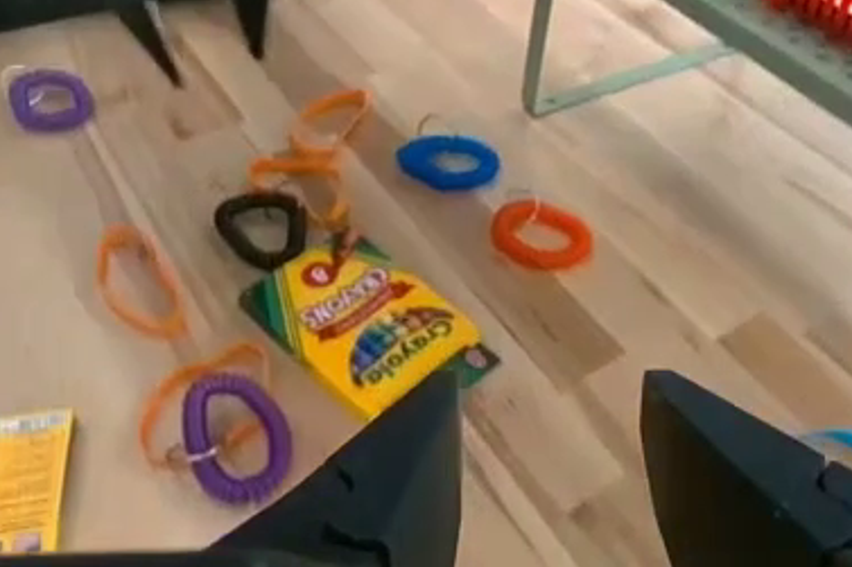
Mirror this picture across its horizontal midline: is the purple coil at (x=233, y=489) now left or right of centre?
1: right
2: left
2
Suppose the purple coil and a cup placed at the exact middle of the image trade positions. Which way does the cup travel, left or right?
1: left
2: right
1
